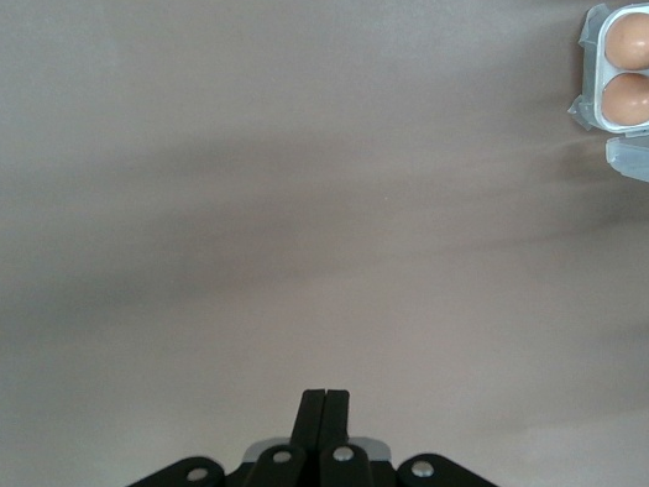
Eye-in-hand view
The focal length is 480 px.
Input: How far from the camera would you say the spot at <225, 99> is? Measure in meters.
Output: Estimated at 0.404 meters.
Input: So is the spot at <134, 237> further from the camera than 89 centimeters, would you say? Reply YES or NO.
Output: NO
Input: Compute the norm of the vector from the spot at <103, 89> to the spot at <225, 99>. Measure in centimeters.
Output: Estimated: 9.8 centimeters.
